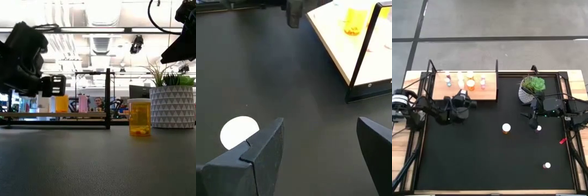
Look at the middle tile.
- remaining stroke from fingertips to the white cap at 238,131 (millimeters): 150
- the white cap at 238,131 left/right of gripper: left
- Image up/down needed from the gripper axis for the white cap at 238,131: down
